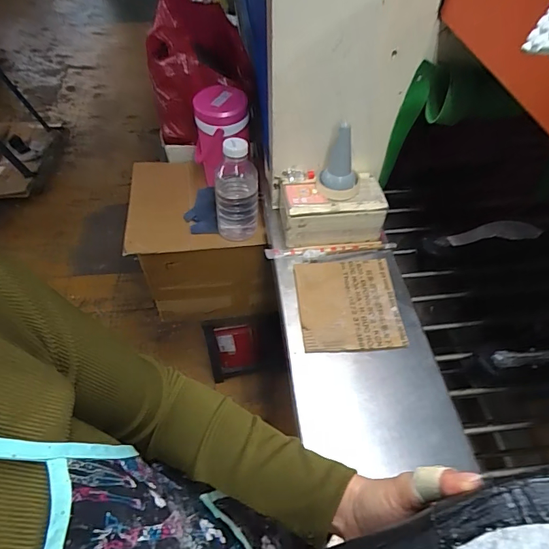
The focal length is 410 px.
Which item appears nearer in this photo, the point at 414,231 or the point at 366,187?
the point at 366,187

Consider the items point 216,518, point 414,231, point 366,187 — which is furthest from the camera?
point 414,231

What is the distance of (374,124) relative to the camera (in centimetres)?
78.6

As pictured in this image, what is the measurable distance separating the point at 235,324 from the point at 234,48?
770mm

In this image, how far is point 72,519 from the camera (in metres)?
0.19

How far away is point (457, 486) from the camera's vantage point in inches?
9.37

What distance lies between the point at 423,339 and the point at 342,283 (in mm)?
171

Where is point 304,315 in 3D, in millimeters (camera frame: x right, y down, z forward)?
(53, 72, 718)

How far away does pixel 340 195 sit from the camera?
796mm

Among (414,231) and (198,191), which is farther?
(198,191)

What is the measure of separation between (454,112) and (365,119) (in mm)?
157

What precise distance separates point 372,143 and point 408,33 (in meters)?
0.20

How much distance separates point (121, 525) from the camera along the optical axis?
7.85 inches

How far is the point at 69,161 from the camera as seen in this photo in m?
2.55

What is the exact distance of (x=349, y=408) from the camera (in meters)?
0.61

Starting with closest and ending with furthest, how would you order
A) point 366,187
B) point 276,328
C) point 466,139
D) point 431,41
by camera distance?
point 431,41
point 366,187
point 466,139
point 276,328

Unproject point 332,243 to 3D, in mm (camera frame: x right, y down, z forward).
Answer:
(119, -63, 835)

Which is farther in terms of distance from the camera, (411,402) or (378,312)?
(378,312)

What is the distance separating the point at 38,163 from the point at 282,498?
2526 millimetres

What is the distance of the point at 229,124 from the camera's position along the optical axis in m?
0.91

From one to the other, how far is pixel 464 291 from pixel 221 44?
2.848 feet

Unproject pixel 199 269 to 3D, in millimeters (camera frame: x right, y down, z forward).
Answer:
(-185, -11, 1009)

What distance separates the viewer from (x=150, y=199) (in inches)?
40.93
